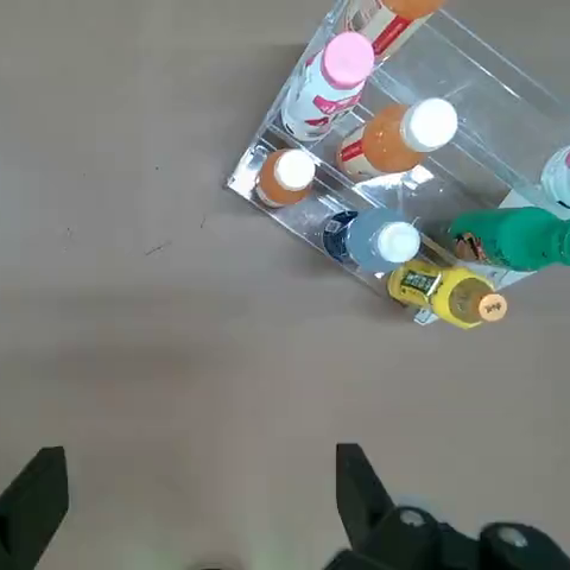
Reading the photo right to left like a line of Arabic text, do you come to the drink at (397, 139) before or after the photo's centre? Before.
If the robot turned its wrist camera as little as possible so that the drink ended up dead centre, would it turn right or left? Right.
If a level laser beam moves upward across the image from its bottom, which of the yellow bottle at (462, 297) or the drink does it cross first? The yellow bottle.
